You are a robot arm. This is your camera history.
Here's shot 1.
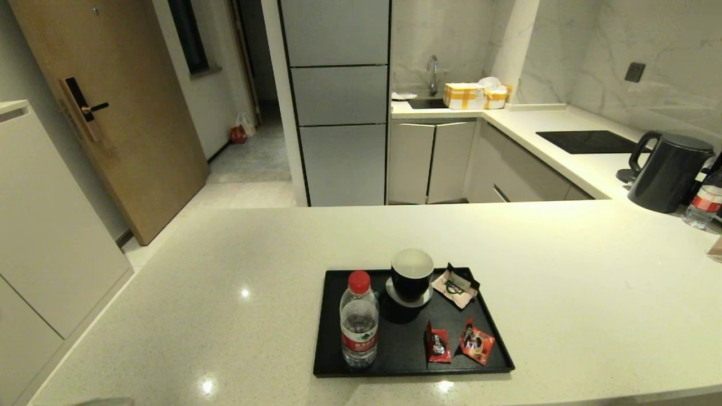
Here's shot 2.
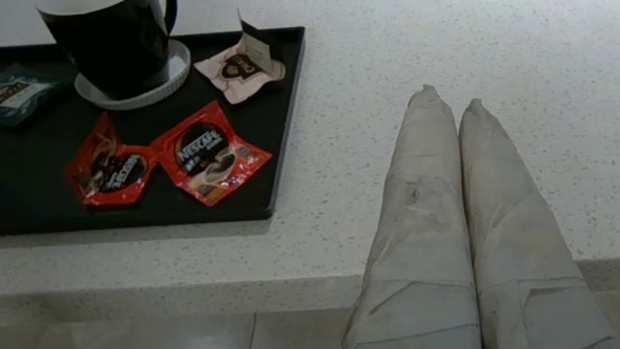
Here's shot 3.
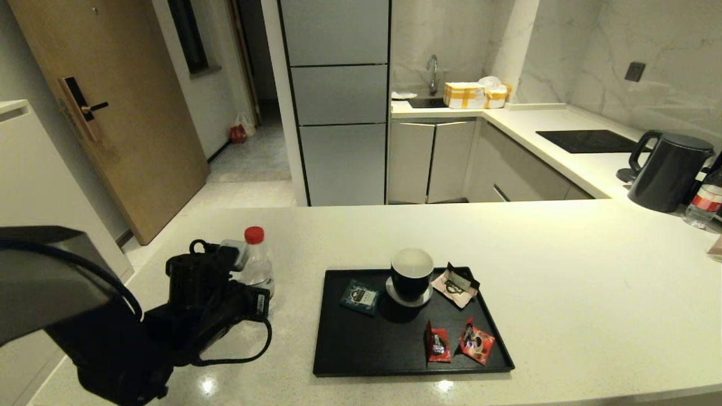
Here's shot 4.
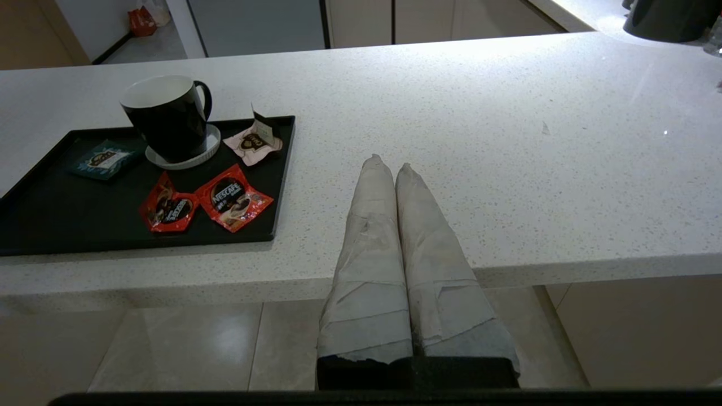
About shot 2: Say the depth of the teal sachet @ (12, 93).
541 mm.

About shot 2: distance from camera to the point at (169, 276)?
374 mm.

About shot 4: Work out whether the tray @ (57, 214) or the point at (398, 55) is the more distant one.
The point at (398, 55).

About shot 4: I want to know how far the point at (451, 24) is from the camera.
1716 mm.

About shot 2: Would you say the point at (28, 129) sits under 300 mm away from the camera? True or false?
False.

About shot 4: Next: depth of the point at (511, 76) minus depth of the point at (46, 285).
255 mm.

